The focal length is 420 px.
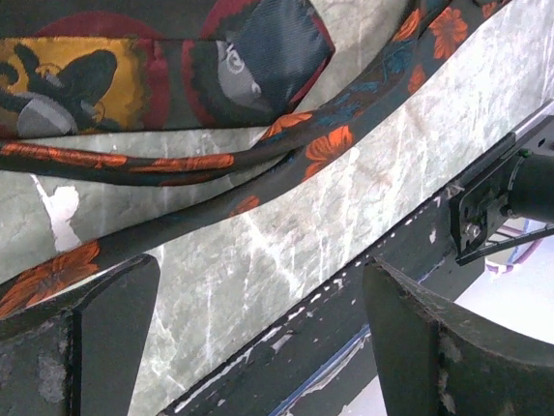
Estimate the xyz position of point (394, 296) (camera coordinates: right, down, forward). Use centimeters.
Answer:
(3.1, 2.3, 10.8)

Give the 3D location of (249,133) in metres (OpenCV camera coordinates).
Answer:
(-0.014, -0.039, 0.220)

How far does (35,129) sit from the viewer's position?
157 mm

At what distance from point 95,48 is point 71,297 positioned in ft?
0.348

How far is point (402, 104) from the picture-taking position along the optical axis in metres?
0.294

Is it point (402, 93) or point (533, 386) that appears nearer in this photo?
point (533, 386)

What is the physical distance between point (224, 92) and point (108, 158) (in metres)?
0.062

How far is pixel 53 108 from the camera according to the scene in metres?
0.158

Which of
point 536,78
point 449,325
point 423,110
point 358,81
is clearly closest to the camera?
point 449,325

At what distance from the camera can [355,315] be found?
1.031ft

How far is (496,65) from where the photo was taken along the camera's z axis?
1.182 ft

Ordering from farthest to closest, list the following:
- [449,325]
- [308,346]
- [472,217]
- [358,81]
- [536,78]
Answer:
[536,78], [472,217], [308,346], [358,81], [449,325]

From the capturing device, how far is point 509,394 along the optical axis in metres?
0.056

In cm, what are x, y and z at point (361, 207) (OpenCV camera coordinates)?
(5.9, 0.0, 29.1)

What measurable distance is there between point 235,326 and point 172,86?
0.140 meters

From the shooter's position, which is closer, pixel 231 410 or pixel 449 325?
pixel 449 325

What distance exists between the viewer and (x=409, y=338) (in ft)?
0.317

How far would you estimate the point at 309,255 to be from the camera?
27.1cm

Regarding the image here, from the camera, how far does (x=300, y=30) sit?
0.716 ft

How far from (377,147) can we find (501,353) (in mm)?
232

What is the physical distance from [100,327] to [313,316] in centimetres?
20.3

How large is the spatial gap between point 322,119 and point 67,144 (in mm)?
131

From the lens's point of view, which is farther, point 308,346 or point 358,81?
point 308,346
